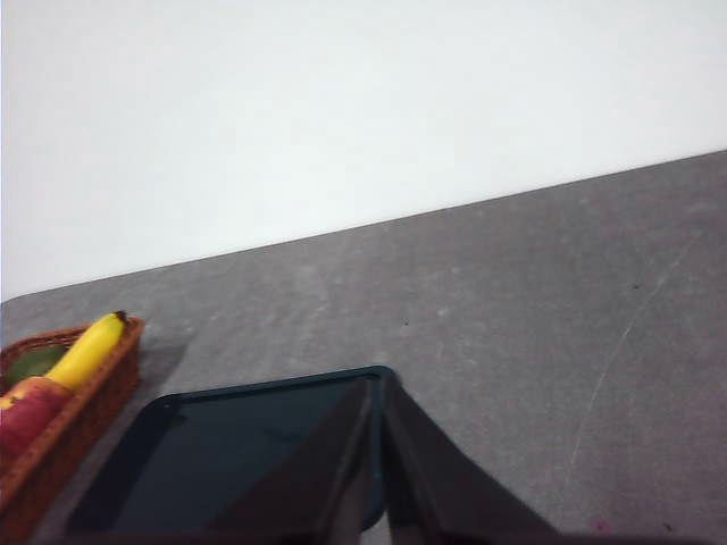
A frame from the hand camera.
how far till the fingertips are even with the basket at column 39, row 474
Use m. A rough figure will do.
0.23 meters ahead.

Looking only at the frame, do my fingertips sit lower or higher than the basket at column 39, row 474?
The fingertips are higher in the frame.

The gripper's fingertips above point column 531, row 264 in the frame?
No.

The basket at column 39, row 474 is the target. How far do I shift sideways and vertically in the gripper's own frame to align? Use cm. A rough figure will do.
To line the gripper up with the basket at column 39, row 474 in its own frame, it should move 28 centimeters to the left and 24 centimeters down.

